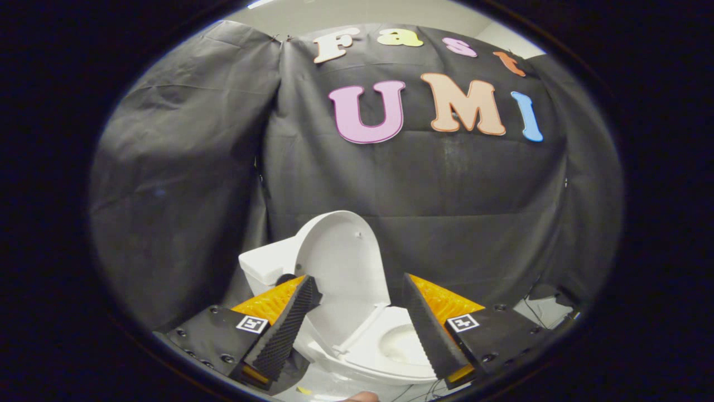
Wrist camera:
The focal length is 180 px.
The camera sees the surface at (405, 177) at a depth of 66.3 cm.
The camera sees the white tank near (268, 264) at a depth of 28.3 cm.
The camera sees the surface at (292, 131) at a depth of 70.6 cm.
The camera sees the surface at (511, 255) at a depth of 60.5 cm.
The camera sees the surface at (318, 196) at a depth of 73.8 cm.
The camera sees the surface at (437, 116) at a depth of 55.6 cm.
